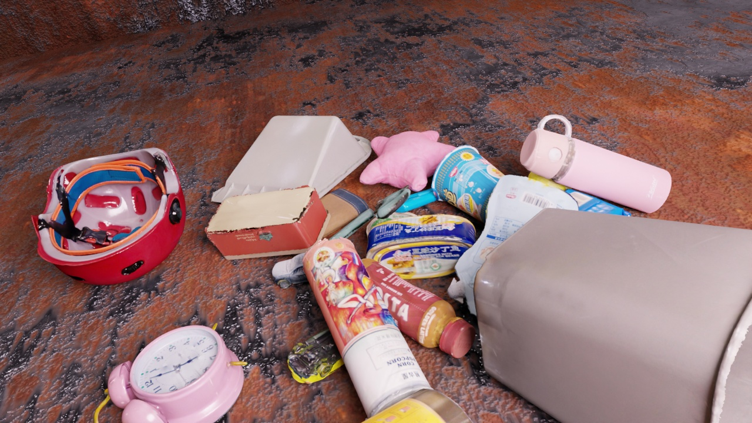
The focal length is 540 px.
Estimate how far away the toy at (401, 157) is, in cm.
91.9
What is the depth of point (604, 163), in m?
0.716
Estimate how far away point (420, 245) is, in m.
0.694
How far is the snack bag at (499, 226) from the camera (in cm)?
65.8
